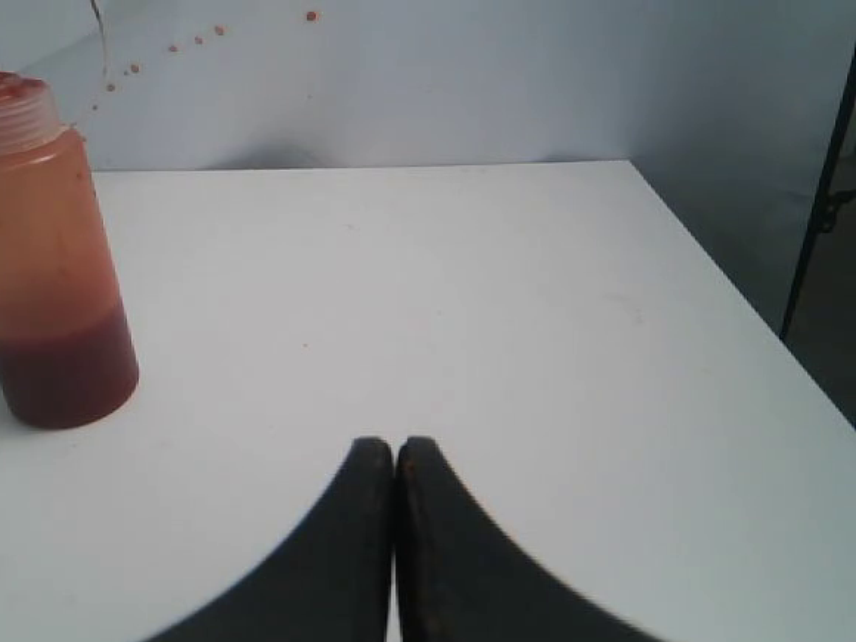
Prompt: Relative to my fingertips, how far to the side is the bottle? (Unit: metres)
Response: My estimate is 0.173 metres left.

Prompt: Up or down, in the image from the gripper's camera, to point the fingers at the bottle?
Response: Shift up, then it points at the bottle.

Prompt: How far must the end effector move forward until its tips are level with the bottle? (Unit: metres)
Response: That'd be 0.245 metres.

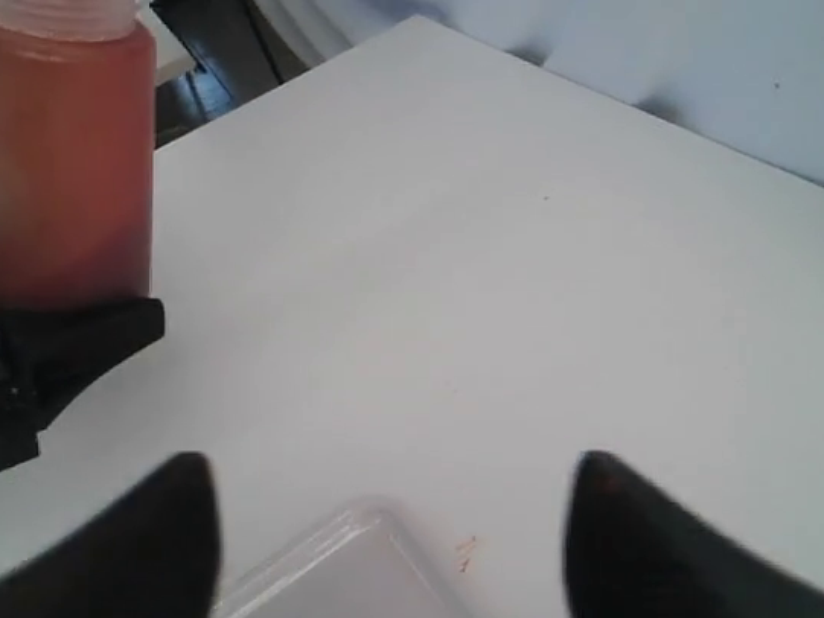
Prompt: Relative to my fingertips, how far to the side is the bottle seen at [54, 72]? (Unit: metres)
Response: My estimate is 0.089 metres left.

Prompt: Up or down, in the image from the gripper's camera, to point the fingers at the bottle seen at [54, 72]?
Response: Shift up, then it points at the bottle seen at [54, 72].

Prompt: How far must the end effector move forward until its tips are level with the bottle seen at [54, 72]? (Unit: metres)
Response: That'd be 0.120 metres.

